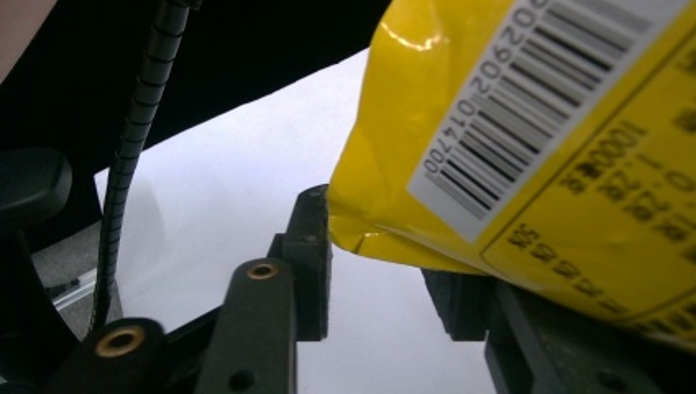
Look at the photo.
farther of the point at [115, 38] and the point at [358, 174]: point at [115, 38]
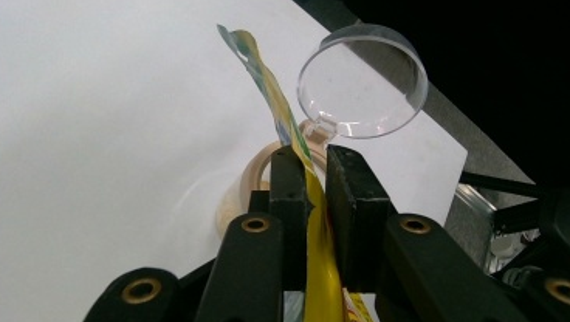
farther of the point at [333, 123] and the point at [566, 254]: point at [566, 254]
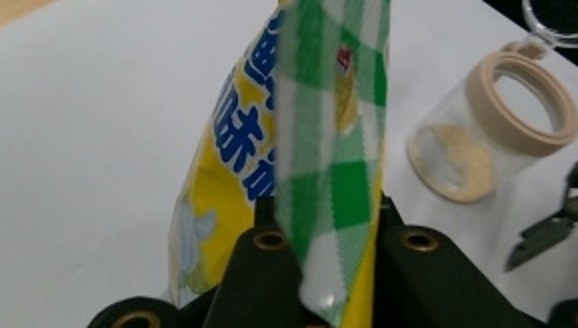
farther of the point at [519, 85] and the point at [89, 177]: point at [519, 85]
